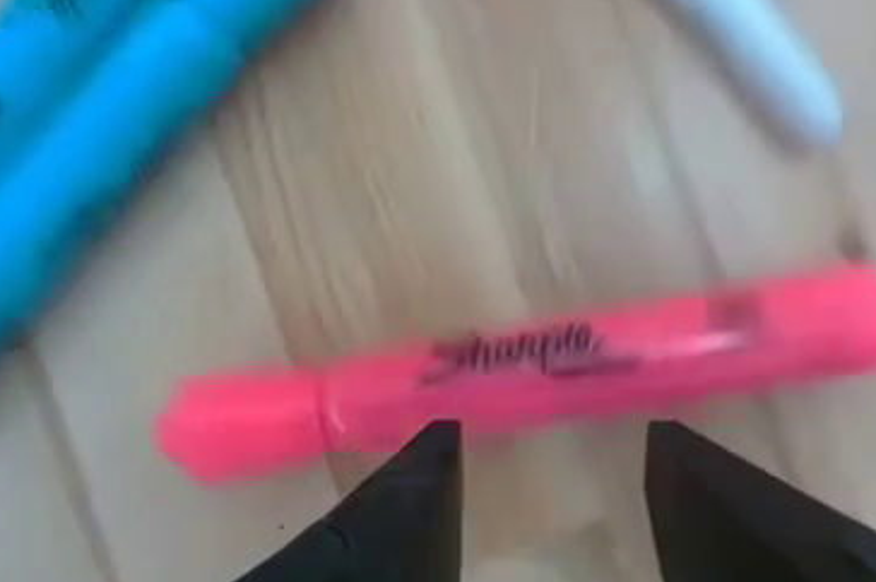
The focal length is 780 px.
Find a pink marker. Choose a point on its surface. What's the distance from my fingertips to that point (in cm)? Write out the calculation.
Where the fingertips would meet: at (555, 444), depth ≈ 10.9 cm
Pink marker: at (535, 395), depth ≈ 12.6 cm
Ahead = object depth - fingertip depth = 12.6 - 10.9 = 1.7 cm
Right of the fingertips ≈ -0.2 cm
Down from the fingertips ≈ -0.5 cm
Straight-line distance = √(ahead² + right² + down²) = √(1.7² + (-0.2)² + (-0.5)²) = 1.8 cm
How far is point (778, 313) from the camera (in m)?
0.12
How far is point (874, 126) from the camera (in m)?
0.14
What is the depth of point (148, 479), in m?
0.14
